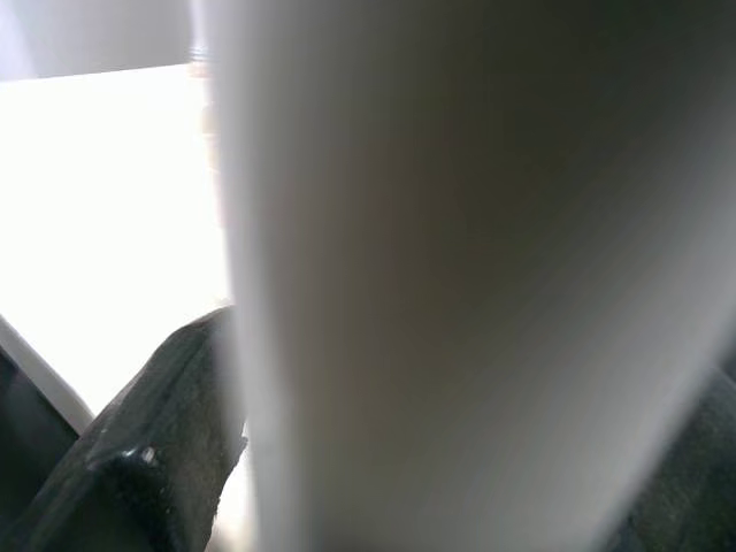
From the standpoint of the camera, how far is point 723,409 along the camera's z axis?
0.199 ft

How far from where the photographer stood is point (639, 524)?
68 millimetres

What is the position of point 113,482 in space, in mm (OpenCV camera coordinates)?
(-35, 29, 64)

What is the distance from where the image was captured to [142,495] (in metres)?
0.065

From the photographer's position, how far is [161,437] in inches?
2.54

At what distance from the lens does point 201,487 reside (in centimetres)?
7.0

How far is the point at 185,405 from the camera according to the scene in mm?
65

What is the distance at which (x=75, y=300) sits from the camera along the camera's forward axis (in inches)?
7.87

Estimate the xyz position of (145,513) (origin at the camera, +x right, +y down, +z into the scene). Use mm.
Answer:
(-28, 31, 59)

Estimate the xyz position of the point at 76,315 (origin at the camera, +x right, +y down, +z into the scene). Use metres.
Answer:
(-0.120, 0.019, 0.191)

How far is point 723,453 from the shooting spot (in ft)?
0.191

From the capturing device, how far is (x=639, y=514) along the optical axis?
0.068 meters
